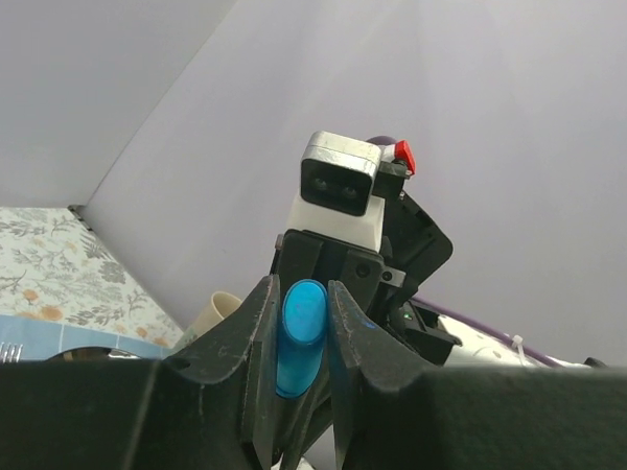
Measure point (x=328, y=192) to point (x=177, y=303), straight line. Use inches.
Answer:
25.1 in.
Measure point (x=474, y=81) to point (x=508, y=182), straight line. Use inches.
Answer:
6.7 in.
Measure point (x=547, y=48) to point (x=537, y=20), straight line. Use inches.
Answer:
1.8 in.
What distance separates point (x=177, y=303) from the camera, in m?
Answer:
0.789 m.
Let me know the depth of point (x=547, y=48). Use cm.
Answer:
62.6 cm.
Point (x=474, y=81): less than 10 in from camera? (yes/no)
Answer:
No.
